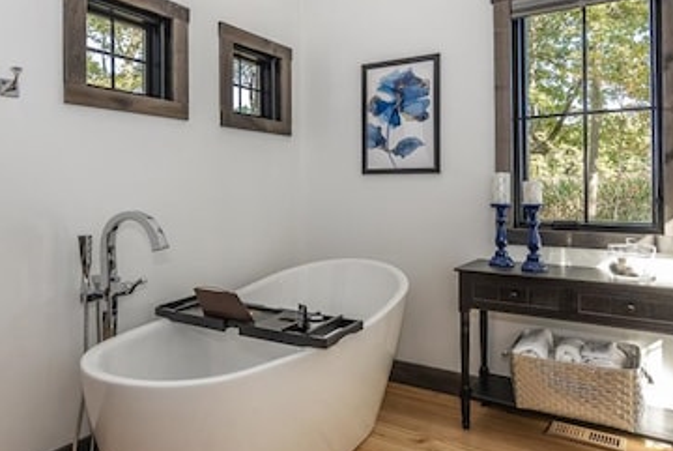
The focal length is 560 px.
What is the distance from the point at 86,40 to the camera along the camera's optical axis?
237cm

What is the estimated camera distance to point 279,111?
351 cm

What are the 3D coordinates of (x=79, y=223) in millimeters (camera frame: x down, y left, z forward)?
(-1, 1048, 2260)

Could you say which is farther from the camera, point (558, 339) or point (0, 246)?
point (558, 339)

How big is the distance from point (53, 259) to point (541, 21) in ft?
8.39

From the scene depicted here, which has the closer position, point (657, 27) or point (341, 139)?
point (657, 27)

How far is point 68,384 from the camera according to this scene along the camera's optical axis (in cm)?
221

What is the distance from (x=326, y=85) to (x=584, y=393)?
2.32 metres

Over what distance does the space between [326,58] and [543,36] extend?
130 cm

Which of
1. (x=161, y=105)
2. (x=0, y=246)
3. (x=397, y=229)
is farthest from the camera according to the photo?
(x=397, y=229)

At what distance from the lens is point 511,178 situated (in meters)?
2.90

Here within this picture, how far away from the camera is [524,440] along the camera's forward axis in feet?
8.37

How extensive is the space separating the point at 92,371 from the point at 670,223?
7.99ft

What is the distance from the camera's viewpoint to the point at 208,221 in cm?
292

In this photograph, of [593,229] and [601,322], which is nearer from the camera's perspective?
[601,322]

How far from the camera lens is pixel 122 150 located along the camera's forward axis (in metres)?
2.46

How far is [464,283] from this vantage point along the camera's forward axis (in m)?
2.69

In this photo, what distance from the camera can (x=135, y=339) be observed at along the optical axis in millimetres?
2140

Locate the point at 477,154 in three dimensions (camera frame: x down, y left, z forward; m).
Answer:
(-0.37, -0.75, 3.05)

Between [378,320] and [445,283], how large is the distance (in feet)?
3.05

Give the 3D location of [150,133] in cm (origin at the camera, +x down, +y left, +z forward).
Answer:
(-41, 86, 260)

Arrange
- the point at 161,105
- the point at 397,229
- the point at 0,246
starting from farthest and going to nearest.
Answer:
1. the point at 397,229
2. the point at 161,105
3. the point at 0,246

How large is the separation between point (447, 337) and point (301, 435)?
1417mm
